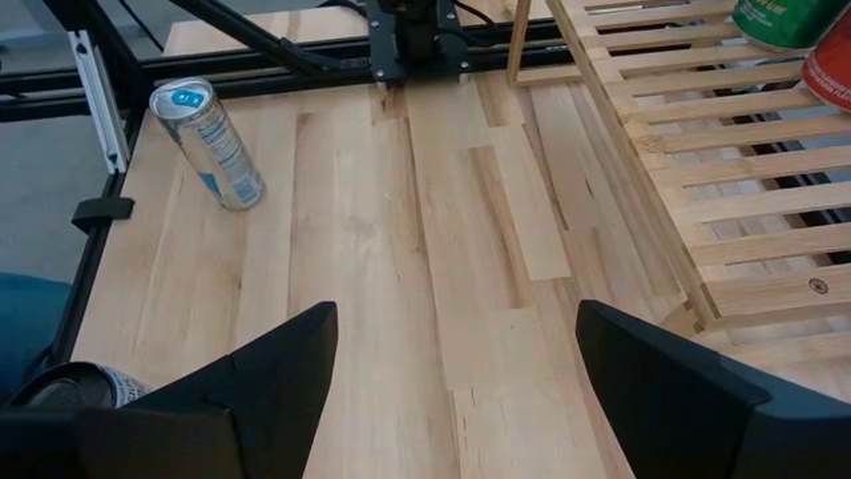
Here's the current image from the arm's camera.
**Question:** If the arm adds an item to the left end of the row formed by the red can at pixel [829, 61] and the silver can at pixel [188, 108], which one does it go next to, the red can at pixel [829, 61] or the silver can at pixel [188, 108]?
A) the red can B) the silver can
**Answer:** B) the silver can

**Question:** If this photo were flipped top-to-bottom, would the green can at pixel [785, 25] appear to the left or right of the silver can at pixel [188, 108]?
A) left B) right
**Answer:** B) right

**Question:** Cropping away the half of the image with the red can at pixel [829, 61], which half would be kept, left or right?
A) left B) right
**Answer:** A) left

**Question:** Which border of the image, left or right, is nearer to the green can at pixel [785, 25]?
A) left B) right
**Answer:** B) right

